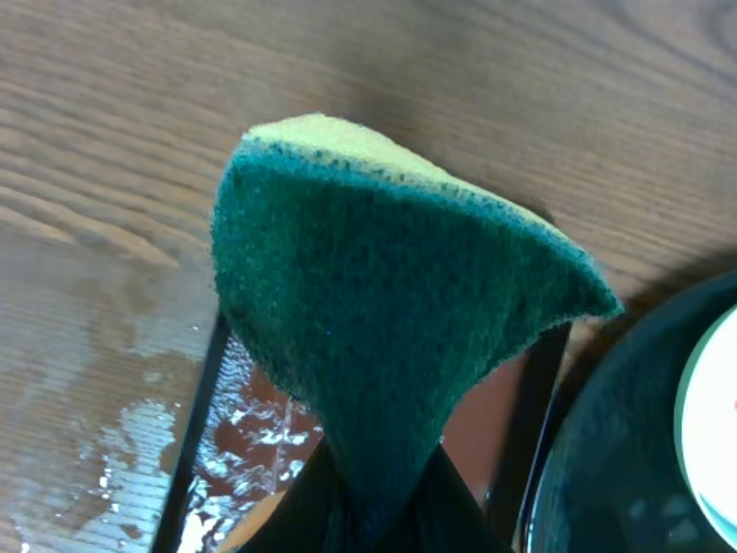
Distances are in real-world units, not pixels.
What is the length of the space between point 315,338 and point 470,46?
299 millimetres

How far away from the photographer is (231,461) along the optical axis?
0.957 feet

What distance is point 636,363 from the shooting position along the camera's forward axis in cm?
31.5

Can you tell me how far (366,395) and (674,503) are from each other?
0.349 m

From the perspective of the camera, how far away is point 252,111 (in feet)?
0.991

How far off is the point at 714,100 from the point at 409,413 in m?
0.375

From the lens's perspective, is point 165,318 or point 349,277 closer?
point 349,277

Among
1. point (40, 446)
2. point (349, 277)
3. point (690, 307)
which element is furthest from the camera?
point (690, 307)

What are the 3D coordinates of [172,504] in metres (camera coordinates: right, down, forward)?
(-0.112, 0.131, 0.287)

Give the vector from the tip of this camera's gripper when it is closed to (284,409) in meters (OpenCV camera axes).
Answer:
(-0.050, 0.045, 0.200)

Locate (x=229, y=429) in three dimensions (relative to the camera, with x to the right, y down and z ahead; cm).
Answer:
(-8.1, 8.9, 29.2)

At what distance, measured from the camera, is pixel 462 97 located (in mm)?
314

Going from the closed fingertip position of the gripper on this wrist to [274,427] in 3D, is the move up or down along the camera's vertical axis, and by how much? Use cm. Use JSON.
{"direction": "down", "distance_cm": 5.5}

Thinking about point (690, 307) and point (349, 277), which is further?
point (690, 307)

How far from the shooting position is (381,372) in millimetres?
69

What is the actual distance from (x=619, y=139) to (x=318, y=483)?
0.328m

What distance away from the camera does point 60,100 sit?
292 mm

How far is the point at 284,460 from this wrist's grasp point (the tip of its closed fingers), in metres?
0.219

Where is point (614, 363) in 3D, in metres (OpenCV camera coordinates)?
(0.155, 0.055, 0.309)

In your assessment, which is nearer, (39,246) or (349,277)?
(349,277)

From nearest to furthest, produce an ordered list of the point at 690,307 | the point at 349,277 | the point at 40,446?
the point at 349,277 → the point at 40,446 → the point at 690,307

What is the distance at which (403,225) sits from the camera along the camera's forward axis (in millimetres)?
65

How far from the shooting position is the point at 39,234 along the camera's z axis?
11.38 inches

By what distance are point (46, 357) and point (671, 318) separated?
38.1cm

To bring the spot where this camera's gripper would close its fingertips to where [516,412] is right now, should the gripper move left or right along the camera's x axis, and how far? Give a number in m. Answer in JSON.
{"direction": "right", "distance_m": 0.090}

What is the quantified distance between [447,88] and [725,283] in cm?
21.9

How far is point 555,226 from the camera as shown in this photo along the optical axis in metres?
0.319
